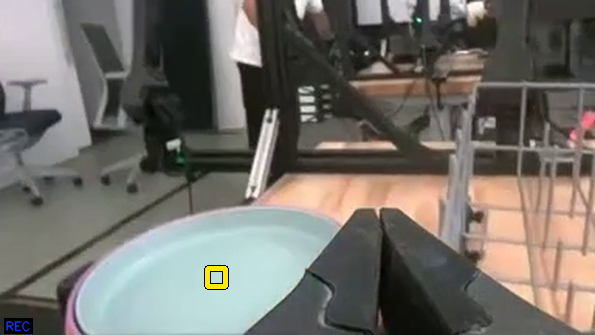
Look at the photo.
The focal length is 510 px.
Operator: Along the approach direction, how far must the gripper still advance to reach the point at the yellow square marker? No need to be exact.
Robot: About 22cm.
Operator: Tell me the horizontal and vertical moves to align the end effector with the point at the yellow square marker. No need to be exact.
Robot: Left: 11cm, then down: 17cm.
